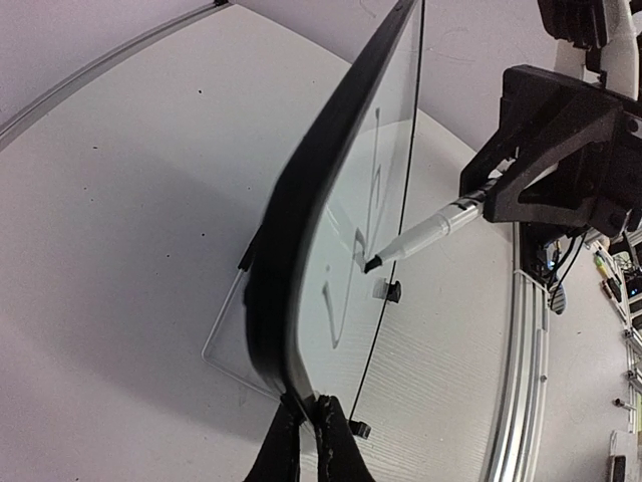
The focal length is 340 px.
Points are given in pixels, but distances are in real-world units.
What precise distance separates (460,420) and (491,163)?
1.143ft

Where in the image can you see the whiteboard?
[292, 252]

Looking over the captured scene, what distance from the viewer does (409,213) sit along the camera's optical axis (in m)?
0.468

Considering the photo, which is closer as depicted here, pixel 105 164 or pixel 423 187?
pixel 105 164

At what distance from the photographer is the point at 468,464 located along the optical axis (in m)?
0.315

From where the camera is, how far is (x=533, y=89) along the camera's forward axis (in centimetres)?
13.0

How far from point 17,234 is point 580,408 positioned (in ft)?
2.751

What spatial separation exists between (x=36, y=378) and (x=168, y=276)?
16.0 cm

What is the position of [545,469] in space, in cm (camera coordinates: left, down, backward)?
(-33.8, 34.0, -33.4)

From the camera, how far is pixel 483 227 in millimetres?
526

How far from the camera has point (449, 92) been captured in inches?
24.12

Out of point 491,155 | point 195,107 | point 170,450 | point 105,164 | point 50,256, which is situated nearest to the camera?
point 491,155

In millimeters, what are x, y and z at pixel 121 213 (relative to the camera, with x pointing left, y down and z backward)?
(194, -22, -311)

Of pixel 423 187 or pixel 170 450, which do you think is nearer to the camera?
pixel 170 450

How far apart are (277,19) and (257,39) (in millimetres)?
137

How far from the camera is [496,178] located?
12.1 cm

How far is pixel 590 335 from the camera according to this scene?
1.706 feet

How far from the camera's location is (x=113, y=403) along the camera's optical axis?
9.03 inches
